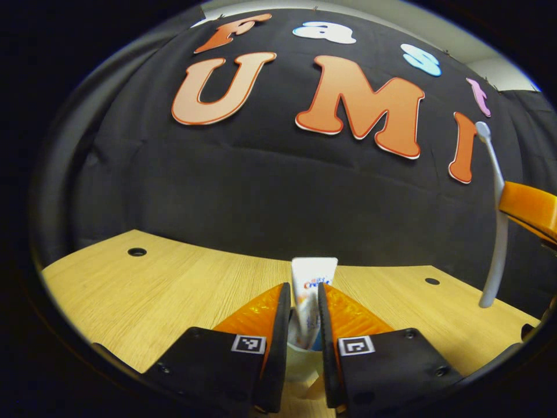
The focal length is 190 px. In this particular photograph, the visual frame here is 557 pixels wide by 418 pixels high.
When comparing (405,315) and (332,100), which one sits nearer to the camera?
(405,315)

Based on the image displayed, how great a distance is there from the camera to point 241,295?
325 millimetres

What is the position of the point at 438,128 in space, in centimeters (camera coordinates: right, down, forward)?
(52.4, -32.2, 39.3)

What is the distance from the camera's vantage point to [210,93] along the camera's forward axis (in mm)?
412

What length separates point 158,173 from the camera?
463 mm

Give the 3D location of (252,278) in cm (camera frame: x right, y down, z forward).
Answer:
(-6.4, 18.1, 40.1)

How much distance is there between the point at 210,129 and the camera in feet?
1.434

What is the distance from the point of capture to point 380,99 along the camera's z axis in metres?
0.391

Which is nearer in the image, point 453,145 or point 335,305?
point 335,305

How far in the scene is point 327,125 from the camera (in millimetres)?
426

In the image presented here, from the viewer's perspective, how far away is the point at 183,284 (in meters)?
0.320

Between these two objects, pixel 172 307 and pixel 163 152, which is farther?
pixel 163 152

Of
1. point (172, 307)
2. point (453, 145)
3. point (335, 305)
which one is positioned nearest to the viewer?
point (335, 305)

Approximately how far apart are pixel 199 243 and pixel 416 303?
617 mm

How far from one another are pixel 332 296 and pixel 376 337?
0.057m

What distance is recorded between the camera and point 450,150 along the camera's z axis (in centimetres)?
39.1

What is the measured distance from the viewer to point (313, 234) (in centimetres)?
50.3

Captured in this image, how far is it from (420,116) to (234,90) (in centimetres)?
57.9

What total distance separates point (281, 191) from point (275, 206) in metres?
0.047

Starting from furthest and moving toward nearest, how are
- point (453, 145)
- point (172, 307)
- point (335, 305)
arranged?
1. point (453, 145)
2. point (172, 307)
3. point (335, 305)

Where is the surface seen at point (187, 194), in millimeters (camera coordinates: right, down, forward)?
(-257, -45, 477)

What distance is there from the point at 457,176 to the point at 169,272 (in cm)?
89.3
